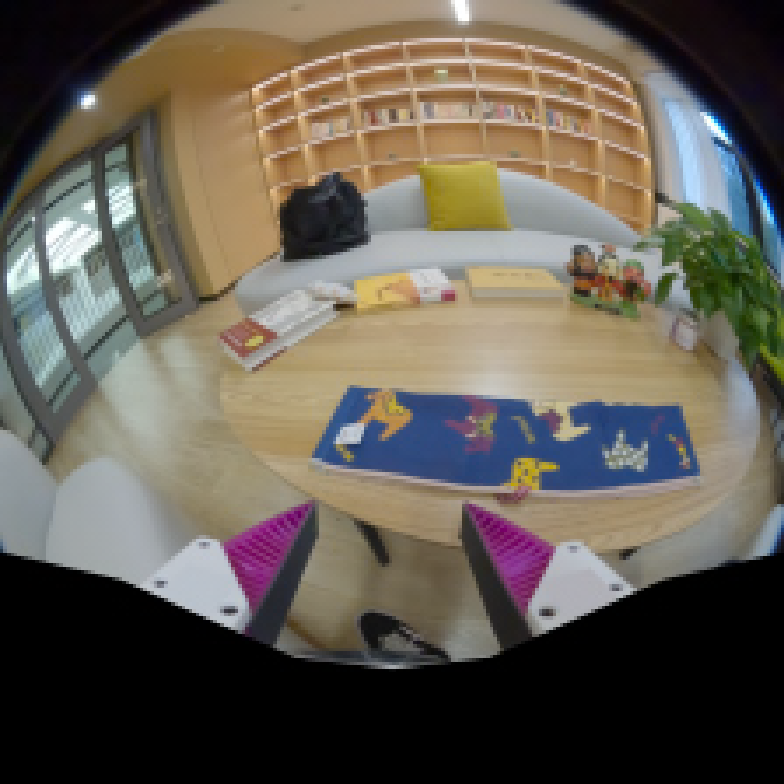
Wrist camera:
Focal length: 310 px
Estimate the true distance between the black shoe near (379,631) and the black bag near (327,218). 1313 mm
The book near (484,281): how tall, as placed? 29 mm
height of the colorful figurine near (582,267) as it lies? 115 mm
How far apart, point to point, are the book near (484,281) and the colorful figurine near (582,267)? 218 mm
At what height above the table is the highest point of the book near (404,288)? 24 mm
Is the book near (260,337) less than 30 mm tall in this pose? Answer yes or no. No
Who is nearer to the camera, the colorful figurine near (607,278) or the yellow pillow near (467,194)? The colorful figurine
